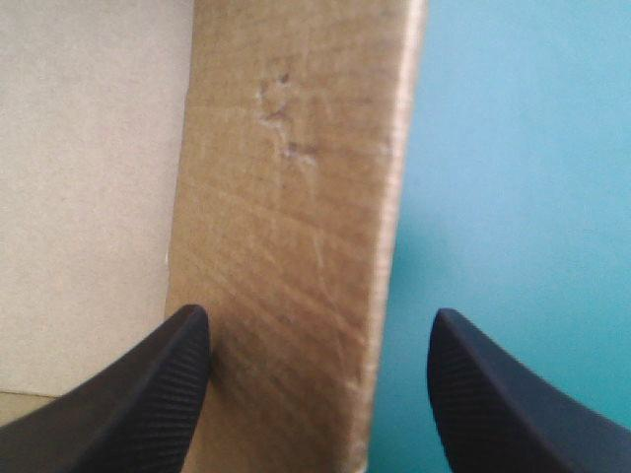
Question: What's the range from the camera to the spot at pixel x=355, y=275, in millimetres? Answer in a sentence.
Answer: I'd say 77 mm.

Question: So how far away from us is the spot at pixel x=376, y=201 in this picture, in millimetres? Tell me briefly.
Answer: About 73 mm.

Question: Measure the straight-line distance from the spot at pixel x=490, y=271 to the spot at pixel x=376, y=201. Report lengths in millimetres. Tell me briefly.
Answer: approx 129 mm

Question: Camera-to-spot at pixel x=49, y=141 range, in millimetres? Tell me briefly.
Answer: Roughly 179 mm.

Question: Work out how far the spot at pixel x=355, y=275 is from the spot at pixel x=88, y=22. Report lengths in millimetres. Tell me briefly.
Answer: Roughly 151 mm in a straight line.

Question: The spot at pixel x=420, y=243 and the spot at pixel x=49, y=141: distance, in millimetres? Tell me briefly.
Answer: Around 142 mm.

